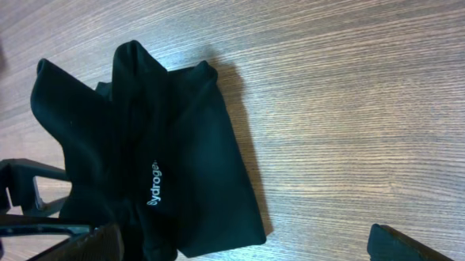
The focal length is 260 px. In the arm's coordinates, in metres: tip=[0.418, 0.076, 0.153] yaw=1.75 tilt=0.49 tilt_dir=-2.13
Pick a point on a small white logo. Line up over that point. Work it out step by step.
Small white logo: pixel (155, 171)
Spot straight below the gripper: (315, 162)
Gap right in the image ~ -0.145 m
Gap up in the image ~ -0.010 m
Image right, in the arm's axes = (cos(yaw), sin(yaw)) = (cos(1.75), sin(1.75)) = (-0.178, 0.984)
Image up, in the arm's axes = (-sin(yaw), cos(yaw)) = (-0.984, -0.178)
Move = gap right * image right + gap up * image up = -0.145 * (-0.178, 0.984) + (-0.010) * (-0.984, -0.178) = (0.036, -0.141) m
Target = tip + move = (0.418, 0.076) + (0.036, -0.141) = (0.454, -0.065) m
Length of the move = sqrt(0.036**2 + (-0.141)**2) = 0.146 m
Lined up to begin with (within 0.02 m)? 0.146 >= 0.02, so no
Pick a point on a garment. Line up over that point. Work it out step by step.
Garment: pixel (141, 130)
Spot straight below the gripper: (315, 162)
Gap right in the image ~ -0.155 m
Gap up in the image ~ 0.029 m
Image right, in the arm's axes = (cos(yaw), sin(yaw)) = (cos(1.75), sin(1.75)) = (-0.178, 0.984)
Image up, in the arm's axes = (-sin(yaw), cos(yaw)) = (-0.984, -0.178)
Move = gap right * image right + gap up * image up = -0.155 * (-0.178, 0.984) + 0.029 * (-0.984, -0.178) = (-0.001, -0.158) m
Target = tip + move = (0.418, 0.076) + (-0.001, -0.158) = (0.417, -0.082) m
Length of the move = sqrt((-0.001)**2 + (-0.158)**2) = 0.158 m
Lined up to begin with (within 0.02 m)? 0.158 >= 0.02, so no
